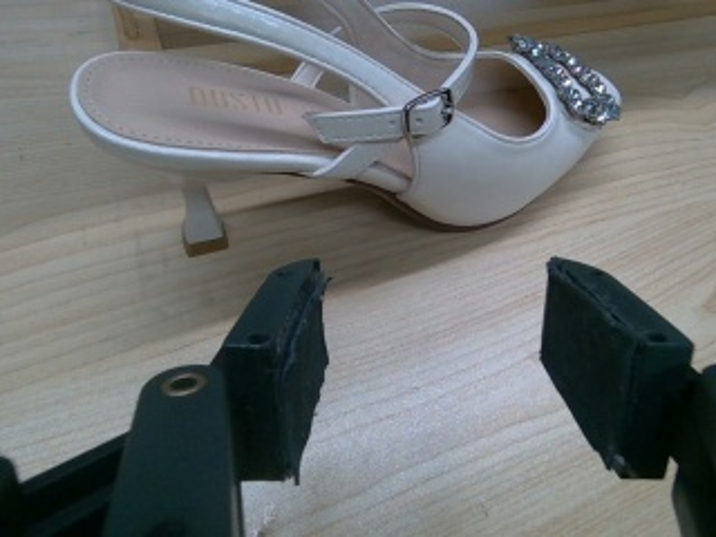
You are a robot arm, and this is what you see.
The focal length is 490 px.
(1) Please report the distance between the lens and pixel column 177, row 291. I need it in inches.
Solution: 7.2 inches
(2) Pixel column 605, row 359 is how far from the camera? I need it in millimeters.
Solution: 76 millimeters
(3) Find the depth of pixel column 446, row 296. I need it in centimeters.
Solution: 18.7 centimeters
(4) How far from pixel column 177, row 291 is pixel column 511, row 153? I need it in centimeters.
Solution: 13.3 centimeters
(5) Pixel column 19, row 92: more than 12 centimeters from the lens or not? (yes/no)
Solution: yes
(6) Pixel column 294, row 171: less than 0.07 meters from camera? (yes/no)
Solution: no
